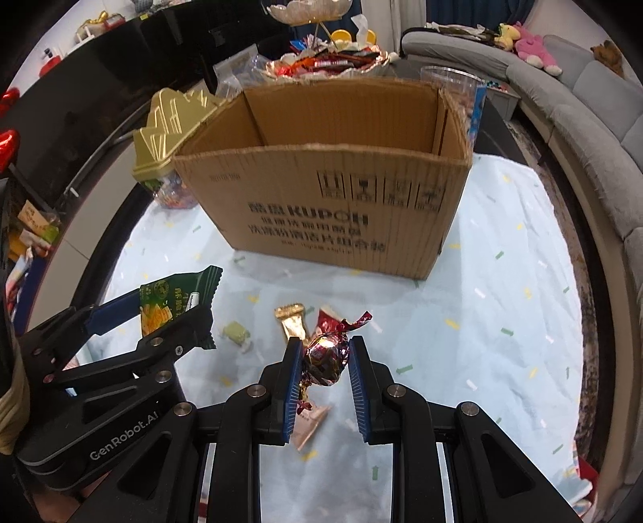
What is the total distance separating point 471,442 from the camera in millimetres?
46

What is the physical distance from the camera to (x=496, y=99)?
0.941m

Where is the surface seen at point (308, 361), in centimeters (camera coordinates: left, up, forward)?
(0.8, -3.9, 10.9)

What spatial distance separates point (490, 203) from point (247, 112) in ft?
1.127

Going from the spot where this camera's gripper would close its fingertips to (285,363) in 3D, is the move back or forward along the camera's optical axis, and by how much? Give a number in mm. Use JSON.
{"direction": "back", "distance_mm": 38}

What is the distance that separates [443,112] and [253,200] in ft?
0.651

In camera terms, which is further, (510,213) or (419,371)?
(510,213)

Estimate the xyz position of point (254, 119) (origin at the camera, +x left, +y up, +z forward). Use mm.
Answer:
(92, 206, 268)

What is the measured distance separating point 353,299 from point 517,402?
0.680ft

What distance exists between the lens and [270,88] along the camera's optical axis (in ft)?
0.721

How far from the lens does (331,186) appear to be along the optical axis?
0.516 feet

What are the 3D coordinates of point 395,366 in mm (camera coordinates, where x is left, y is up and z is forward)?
(-64, -82, 210)

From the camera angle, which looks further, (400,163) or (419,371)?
(419,371)

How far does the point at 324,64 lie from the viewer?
0.343 metres

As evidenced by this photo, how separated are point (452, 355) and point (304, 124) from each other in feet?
0.993

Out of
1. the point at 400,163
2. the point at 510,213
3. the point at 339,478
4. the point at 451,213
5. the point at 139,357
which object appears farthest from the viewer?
the point at 510,213

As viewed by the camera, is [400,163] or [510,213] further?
[510,213]

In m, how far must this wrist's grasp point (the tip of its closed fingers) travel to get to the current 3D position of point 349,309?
0.115

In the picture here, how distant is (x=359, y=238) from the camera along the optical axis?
20.5 centimetres

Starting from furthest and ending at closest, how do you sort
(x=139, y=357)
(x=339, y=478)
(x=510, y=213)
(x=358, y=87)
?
(x=510, y=213)
(x=358, y=87)
(x=339, y=478)
(x=139, y=357)

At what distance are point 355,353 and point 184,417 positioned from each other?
0.231ft

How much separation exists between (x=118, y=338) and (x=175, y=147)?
0.299 metres

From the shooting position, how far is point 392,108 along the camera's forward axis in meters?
0.213

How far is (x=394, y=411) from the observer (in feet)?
0.222

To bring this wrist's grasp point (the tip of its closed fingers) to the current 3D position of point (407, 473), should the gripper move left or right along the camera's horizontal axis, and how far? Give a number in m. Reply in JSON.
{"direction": "right", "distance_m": 0.018}

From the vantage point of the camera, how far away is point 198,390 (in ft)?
0.731

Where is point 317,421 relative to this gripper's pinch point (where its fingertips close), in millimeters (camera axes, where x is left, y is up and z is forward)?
(8, -84, 51)
